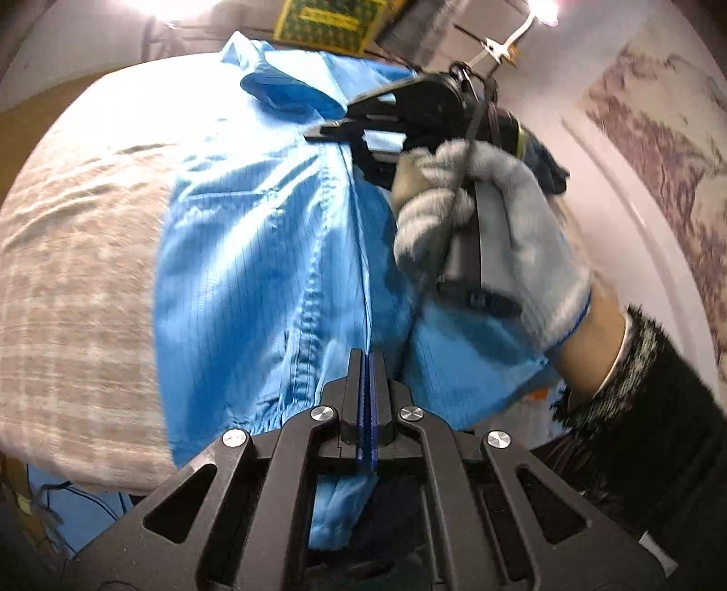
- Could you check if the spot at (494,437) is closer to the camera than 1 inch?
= no
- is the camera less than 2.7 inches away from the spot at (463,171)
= no
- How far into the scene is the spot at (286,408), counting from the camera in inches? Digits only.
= 5.2
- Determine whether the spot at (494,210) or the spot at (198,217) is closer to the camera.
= spot at (494,210)
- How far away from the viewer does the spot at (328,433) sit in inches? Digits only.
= 2.9
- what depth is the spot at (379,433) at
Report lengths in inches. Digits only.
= 2.9
